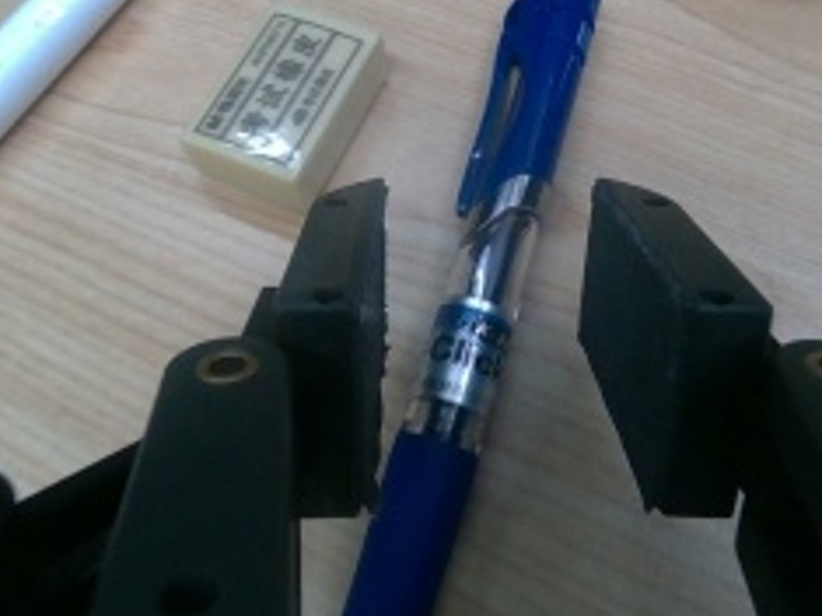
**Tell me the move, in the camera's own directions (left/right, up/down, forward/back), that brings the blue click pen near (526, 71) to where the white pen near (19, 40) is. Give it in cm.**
9.0 centimeters to the left / 0.7 centimeters up / 0.6 centimeters forward.

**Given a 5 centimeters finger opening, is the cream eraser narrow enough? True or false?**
True.

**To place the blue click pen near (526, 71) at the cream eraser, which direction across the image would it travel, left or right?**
Left.

